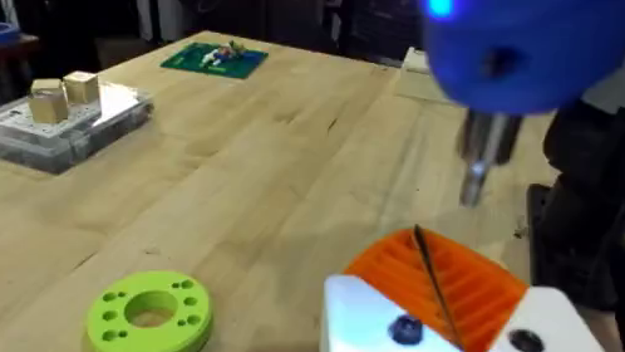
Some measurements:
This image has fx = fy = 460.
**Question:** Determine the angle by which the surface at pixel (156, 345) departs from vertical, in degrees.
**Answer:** 86 degrees

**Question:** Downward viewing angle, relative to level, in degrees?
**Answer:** 30 degrees

